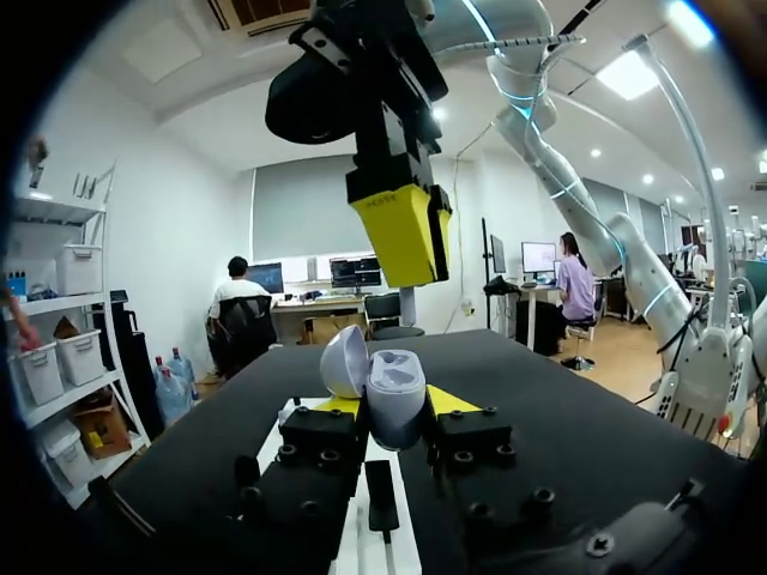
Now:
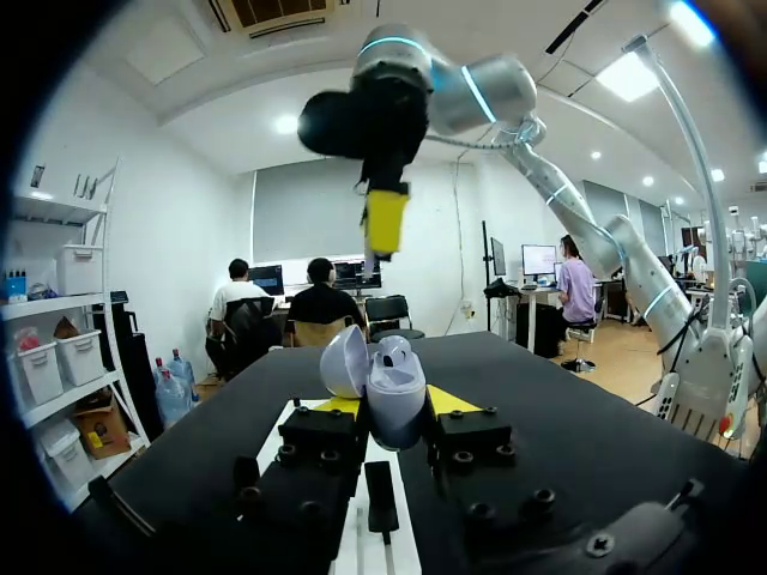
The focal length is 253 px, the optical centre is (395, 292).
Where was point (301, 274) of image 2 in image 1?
[301, 272]
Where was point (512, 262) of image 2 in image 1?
[511, 260]
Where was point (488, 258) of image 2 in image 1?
[487, 255]
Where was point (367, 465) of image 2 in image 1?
[367, 464]
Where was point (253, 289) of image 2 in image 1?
[252, 287]
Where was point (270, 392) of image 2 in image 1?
[270, 391]
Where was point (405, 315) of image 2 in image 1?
[405, 313]
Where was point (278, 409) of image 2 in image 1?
[278, 408]
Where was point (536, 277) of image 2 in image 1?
[535, 274]
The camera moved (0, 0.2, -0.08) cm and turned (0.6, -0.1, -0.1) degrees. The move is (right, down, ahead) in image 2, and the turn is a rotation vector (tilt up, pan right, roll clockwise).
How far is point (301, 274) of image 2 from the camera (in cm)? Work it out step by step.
Same point in image 1: (301, 272)
Lens distortion: small
Corrected for the turn = (301, 272) rotated by (-0.6, 0.1, 0.1) degrees = (302, 275)
Disparity in x = 302 - 301 = 1 px, too small to triangulate
Depth ~ 288.6 cm
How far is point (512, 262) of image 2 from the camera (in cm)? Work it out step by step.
Same point in image 1: (511, 260)
Lens distortion: too large to triangulate
Depth ~ 296.0 cm
